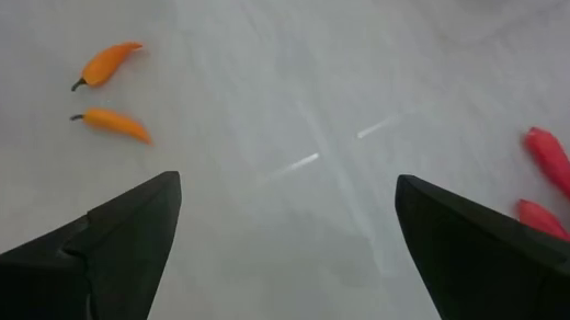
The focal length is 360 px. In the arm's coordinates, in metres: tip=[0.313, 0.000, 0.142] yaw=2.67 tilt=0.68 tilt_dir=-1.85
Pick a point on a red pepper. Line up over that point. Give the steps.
Red pepper: at (543, 144)
Spot straight below the gripper: (305, 214)
Offset right in the picture ~ 0.160 m
Offset up in the picture ~ 0.045 m
Picture right, in the arm's axes = (cos(yaw), sin(yaw)) = (cos(2.67), sin(2.67)) = (-0.891, 0.454)
Picture up, in the arm's axes = (-sin(yaw), cos(yaw)) = (-0.454, -0.891)
Move = offset right * picture right + offset up * picture up = 0.160 * (-0.891, 0.454) + 0.045 * (-0.454, -0.891) = (-0.163, 0.033) m
Target = tip + move = (0.313, 0.000) + (-0.163, 0.033) = (0.150, 0.033) m
Length of the move = sqrt((-0.163)**2 + 0.033**2) = 0.166 m
Lined up before moving (within 0.02 m)? 0.166 >= 0.02, so no
